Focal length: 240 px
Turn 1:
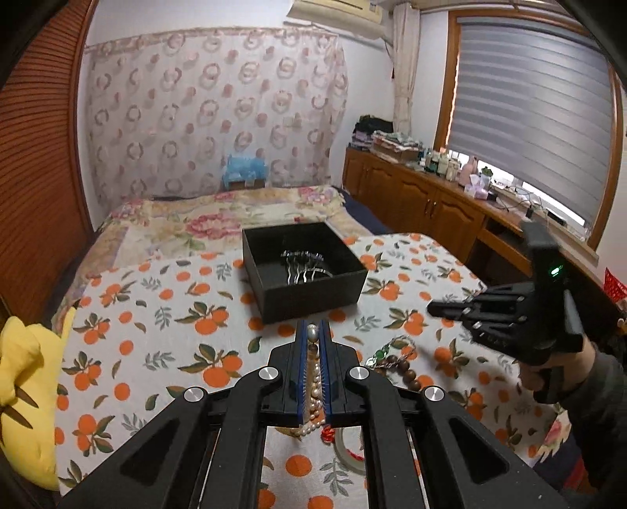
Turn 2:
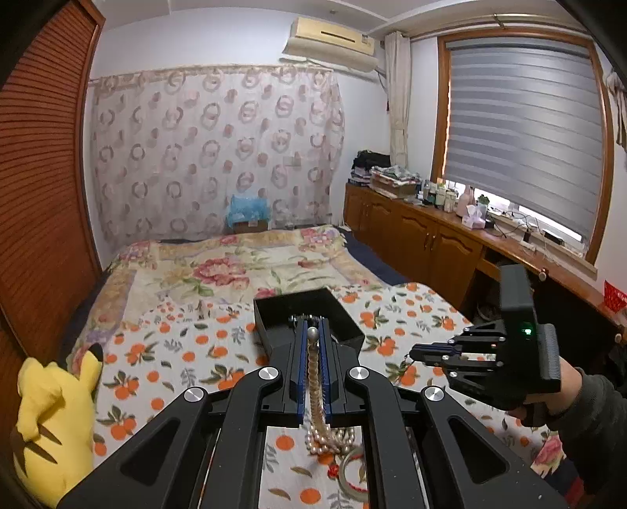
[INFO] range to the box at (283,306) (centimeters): 39
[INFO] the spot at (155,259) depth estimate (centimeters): 111
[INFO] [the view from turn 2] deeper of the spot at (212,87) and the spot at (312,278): spot at (212,87)
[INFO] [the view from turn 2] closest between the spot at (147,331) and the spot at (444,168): spot at (147,331)
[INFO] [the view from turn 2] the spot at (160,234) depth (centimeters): 181
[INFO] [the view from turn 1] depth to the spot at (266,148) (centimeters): 190
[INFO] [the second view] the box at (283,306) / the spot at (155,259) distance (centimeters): 108
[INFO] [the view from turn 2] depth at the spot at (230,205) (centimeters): 200
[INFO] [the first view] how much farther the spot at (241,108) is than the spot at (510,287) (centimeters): 140
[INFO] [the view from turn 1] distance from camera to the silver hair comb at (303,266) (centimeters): 35
